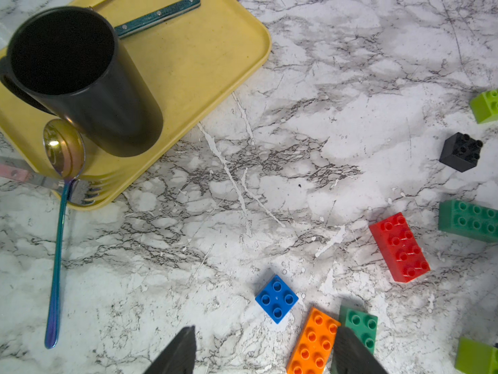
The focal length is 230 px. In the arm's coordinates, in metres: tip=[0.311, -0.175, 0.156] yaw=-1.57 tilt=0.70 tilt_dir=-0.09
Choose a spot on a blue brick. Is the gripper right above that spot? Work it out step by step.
Blue brick: pixel (276, 299)
Going straight down, the gripper lands at: (251, 294)
Gap right in the image ≈ 0.024 m
Gap up in the image ≈ -0.002 m
Image right, in the arm's axes = (cos(yaw), sin(yaw)) = (cos(-1.57), sin(-1.57)) = (0.001, -1.000)
Image up, in the arm's axes = (-sin(yaw), cos(yaw)) = (1.000, 0.001)
Move = gap right * image right + gap up * image up = 0.024 * (0.001, -1.000) + (-0.002) * (1.000, 0.001) = (-0.002, -0.024) m
Goal = tip + move = (0.311, -0.175) + (-0.002, -0.024) = (0.309, -0.199) m
Distance to move = sqrt((-0.002)^2 + (-0.024)^2) = 0.024 m
Lined up (within 0.02 m)? 0.024 >= 0.02, so no
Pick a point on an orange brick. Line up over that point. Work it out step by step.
Orange brick: pixel (312, 351)
Going straight down, the gripper lands at: (251, 294)
Gap right in the image ≈ 0.059 m
Gap up in the image ≈ -0.049 m
Image right, in the arm's axes = (cos(yaw), sin(yaw)) = (cos(-1.57), sin(-1.57)) = (0.001, -1.000)
Image up, in the arm's axes = (-sin(yaw), cos(yaw)) = (1.000, 0.001)
Move = gap right * image right + gap up * image up = 0.059 * (0.001, -1.000) + (-0.049) * (1.000, 0.001) = (-0.049, -0.059) m
Goal = tip + move = (0.311, -0.175) + (-0.049, -0.059) = (0.262, -0.234) m
Distance to move = sqrt((-0.049)^2 + (-0.059)^2) = 0.077 m
Lined up before the move (within 0.02 m)? 0.077 >= 0.02, so no
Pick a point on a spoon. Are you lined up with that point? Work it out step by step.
Spoon: pixel (62, 138)
Going straight down, the gripper lands at: (251, 294)
Gap right in the image ≈ -0.183 m
Gap up in the image ≈ 0.139 m
Image right, in the arm's axes = (cos(yaw), sin(yaw)) = (cos(-1.57), sin(-1.57)) = (0.001, -1.000)
Image up, in the arm's axes = (-sin(yaw), cos(yaw)) = (1.000, 0.001)
Move = gap right * image right + gap up * image up = -0.183 * (0.001, -1.000) + 0.139 * (1.000, 0.001) = (0.139, 0.183) m
Goal = tip + move = (0.311, -0.175) + (0.139, 0.183) = (0.450, 0.008) m
Distance to move = sqrt(0.139^2 + 0.183^2) = 0.230 m
Lined up (within 0.02 m)? 0.230 >= 0.02, so no
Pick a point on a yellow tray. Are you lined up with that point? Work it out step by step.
Yellow tray: pixel (196, 56)
Going straight down, the gripper lands at: (251, 294)
Gap right in the image ≈ -0.068 m
Gap up in the image ≈ 0.262 m
Image right, in the arm's axes = (cos(yaw), sin(yaw)) = (cos(-1.57), sin(-1.57)) = (0.001, -1.000)
Image up, in the arm's axes = (-sin(yaw), cos(yaw)) = (1.000, 0.001)
Move = gap right * image right + gap up * image up = -0.068 * (0.001, -1.000) + 0.262 * (1.000, 0.001) = (0.262, 0.068) m
Goal = tip + move = (0.311, -0.175) + (0.262, 0.068) = (0.573, -0.107) m
Distance to move = sqrt(0.262^2 + 0.068^2) = 0.271 m
Lined up (within 0.02 m)? 0.271 >= 0.02, so no
